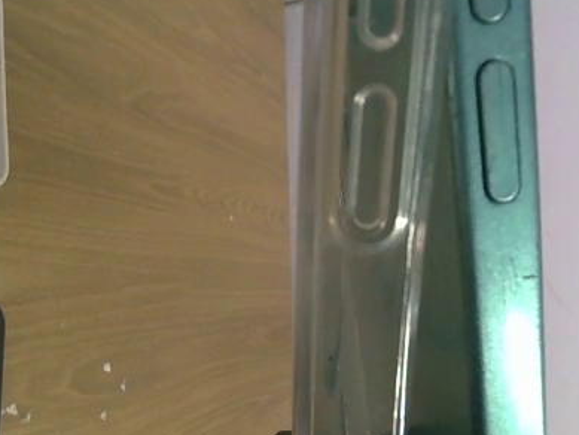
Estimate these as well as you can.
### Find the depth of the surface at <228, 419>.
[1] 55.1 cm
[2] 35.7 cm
[1]

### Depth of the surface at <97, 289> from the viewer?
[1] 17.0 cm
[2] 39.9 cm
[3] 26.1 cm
[2]

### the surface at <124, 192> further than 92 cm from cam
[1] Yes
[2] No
[2]

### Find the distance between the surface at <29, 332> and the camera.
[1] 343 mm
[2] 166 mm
[1]

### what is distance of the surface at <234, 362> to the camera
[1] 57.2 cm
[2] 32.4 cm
[1]

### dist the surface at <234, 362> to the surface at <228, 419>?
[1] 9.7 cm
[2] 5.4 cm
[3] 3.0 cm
[2]

